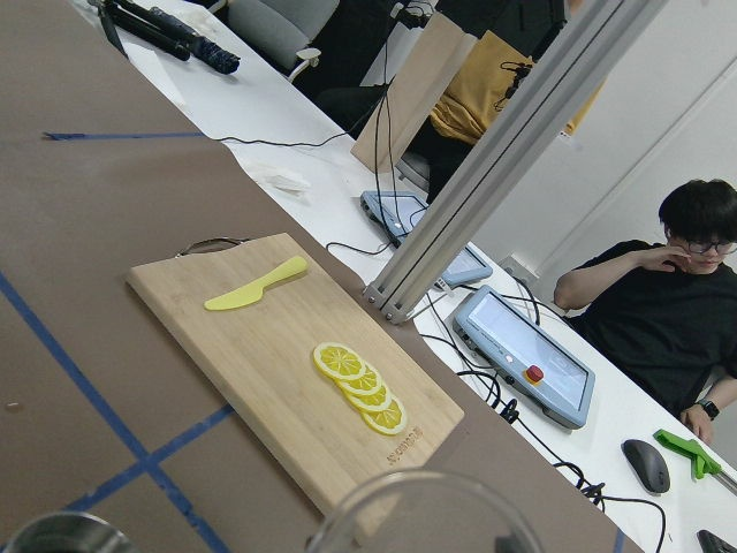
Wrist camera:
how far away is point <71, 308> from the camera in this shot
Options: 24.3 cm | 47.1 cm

47.1 cm

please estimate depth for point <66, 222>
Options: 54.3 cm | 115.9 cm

54.3 cm

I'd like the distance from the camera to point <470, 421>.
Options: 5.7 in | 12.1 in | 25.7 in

25.7 in

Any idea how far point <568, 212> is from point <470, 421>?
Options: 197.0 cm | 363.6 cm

197.0 cm

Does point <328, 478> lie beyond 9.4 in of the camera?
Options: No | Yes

Yes

